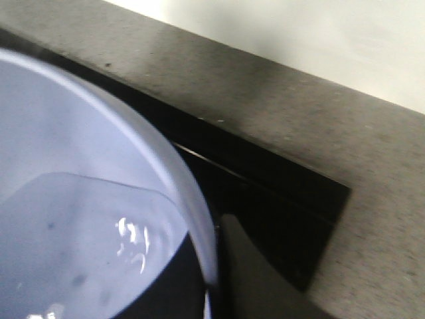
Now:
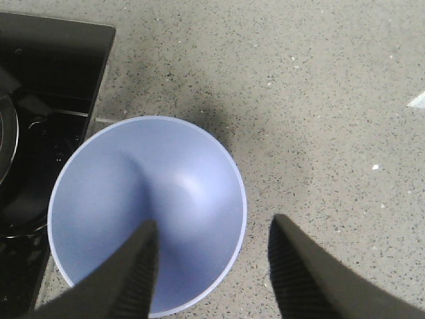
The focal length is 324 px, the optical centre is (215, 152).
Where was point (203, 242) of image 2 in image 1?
out of view
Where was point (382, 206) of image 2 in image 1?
out of view
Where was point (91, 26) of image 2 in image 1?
[325, 180]
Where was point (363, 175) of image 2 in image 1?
out of view
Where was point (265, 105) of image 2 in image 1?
out of view
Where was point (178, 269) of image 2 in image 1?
out of view
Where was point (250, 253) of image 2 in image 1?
out of view
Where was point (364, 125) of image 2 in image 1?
out of view
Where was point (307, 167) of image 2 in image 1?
out of view
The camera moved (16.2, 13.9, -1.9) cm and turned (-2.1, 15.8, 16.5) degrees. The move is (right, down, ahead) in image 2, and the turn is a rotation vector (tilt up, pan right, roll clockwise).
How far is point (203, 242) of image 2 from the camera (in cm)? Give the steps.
Match in image 1: out of view, so can't triangulate
Depth ≈ 28.0 cm
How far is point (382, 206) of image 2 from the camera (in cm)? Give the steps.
Match in image 1: out of view, so can't triangulate
Depth ≈ 31.1 cm
